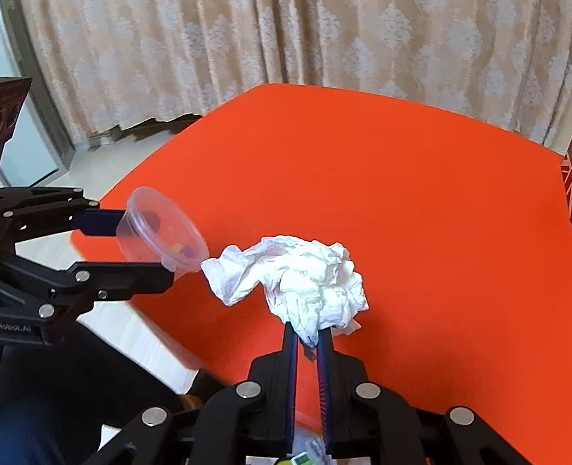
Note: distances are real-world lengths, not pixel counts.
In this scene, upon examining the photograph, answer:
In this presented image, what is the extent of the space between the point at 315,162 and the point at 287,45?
93.6 cm

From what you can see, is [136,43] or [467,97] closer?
[467,97]

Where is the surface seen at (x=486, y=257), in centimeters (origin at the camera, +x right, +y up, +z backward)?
(19.3, -2.1, -24.8)

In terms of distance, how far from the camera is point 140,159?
1.51 meters

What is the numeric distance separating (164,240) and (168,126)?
5.912 ft

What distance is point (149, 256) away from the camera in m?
0.14

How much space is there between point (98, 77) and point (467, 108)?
6.007 feet

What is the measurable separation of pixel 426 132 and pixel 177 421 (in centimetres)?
46.9

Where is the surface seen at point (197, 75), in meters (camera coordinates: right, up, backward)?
(-0.402, 0.706, -1.201)

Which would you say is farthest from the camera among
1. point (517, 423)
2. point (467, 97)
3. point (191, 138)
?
point (467, 97)

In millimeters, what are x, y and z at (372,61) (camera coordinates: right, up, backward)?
(323, 677, -1026)

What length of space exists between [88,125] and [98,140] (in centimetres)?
16.9

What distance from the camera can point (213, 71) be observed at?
1.14 meters

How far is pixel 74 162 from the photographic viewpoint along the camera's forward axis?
173.5cm

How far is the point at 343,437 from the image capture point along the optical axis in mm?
62

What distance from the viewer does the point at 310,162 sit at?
38.3 centimetres

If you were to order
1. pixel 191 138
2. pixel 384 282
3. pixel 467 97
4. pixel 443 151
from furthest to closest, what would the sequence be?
pixel 467 97, pixel 191 138, pixel 443 151, pixel 384 282

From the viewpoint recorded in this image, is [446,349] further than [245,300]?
No

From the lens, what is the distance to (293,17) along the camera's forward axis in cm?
92.3

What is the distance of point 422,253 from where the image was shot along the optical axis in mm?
262

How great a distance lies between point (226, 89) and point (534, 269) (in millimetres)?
1304

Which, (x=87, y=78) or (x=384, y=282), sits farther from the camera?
(x=87, y=78)

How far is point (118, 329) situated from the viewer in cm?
79.9
